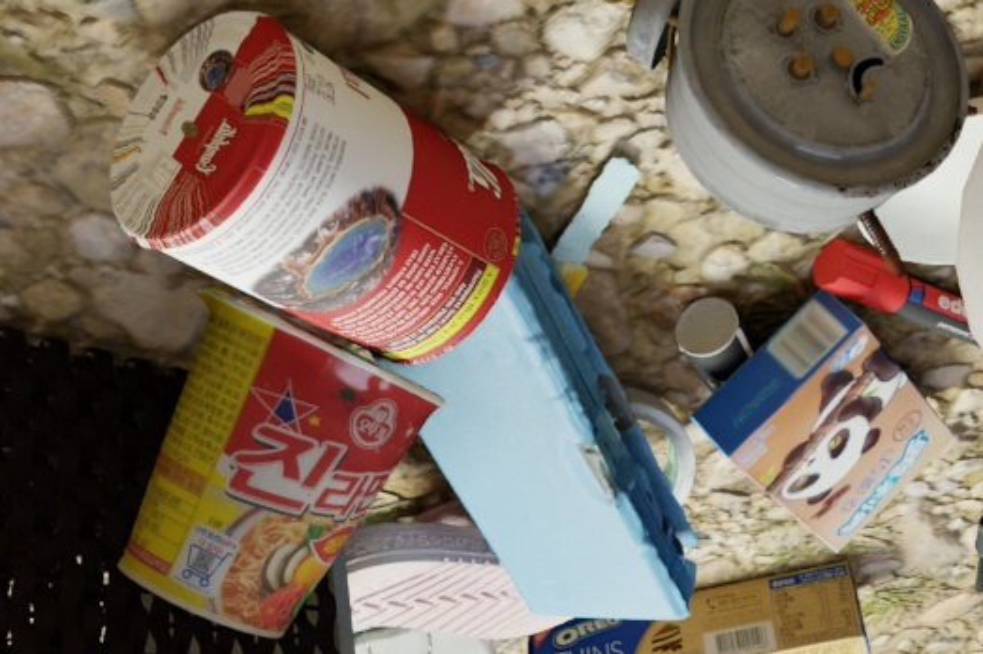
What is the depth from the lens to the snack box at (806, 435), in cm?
83.1
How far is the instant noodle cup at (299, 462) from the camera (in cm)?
66.7
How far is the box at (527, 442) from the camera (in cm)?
77.1
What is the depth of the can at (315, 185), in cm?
61.2
